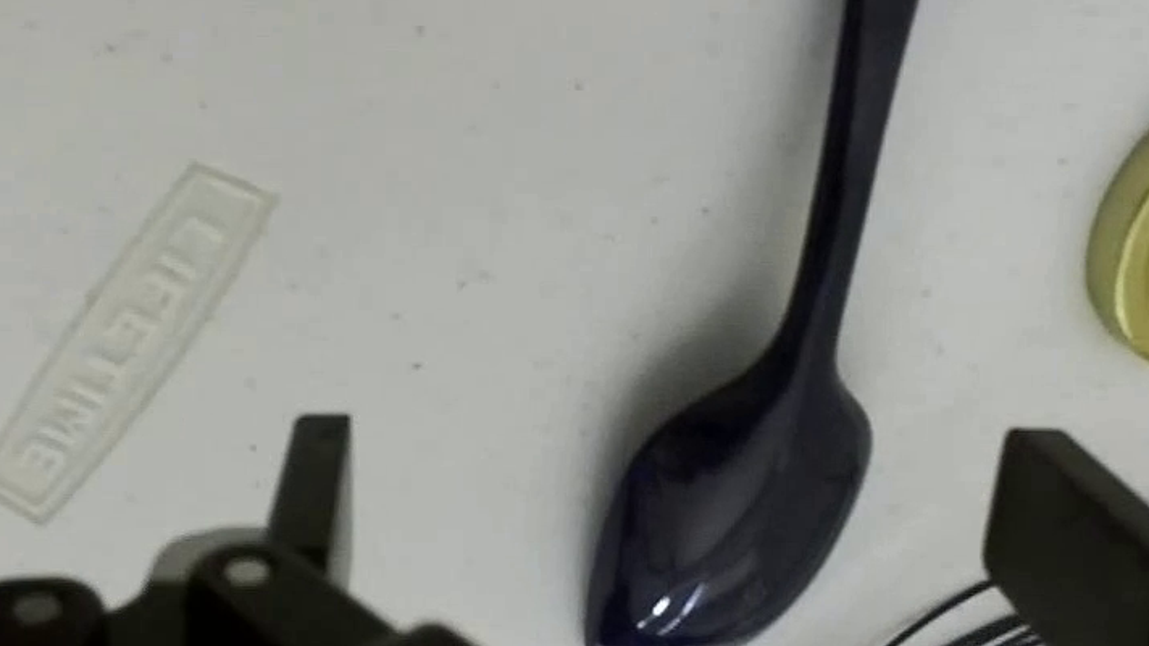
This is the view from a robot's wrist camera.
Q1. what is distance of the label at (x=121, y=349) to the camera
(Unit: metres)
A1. about 0.208 m

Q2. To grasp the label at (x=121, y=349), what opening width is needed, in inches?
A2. about 0.7 in

